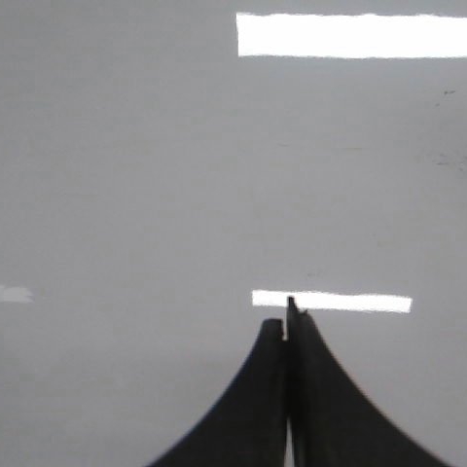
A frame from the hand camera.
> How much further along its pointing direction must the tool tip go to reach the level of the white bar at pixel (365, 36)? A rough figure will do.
0.31 m
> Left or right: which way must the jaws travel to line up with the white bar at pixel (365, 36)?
right
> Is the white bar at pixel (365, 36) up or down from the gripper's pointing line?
up
